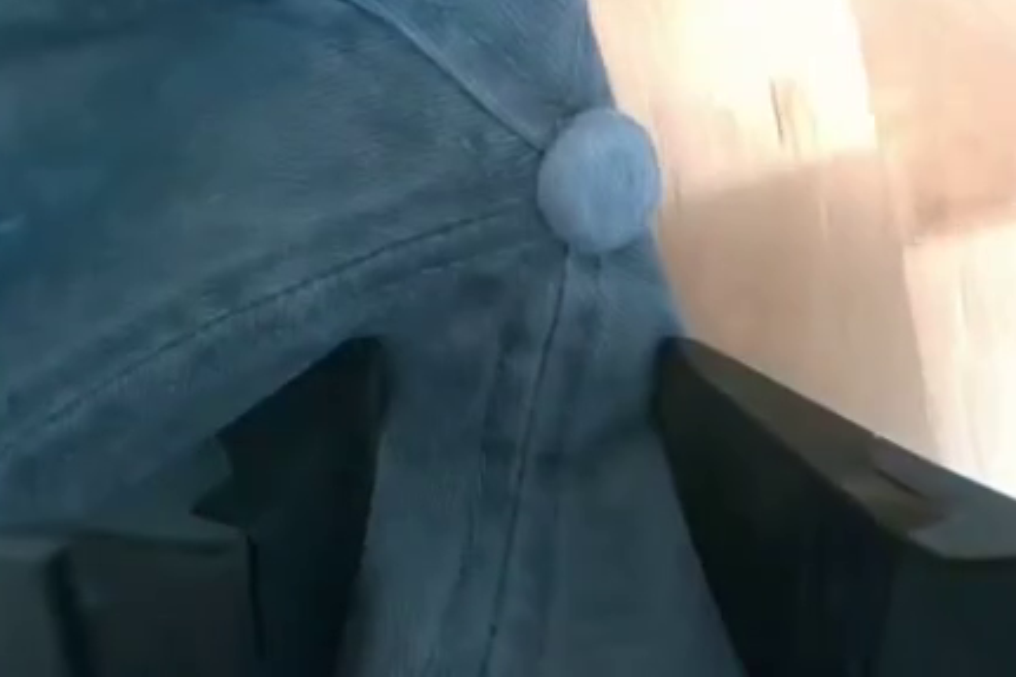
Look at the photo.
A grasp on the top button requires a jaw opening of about 0.016 meters.
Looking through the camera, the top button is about 0.098 meters away.
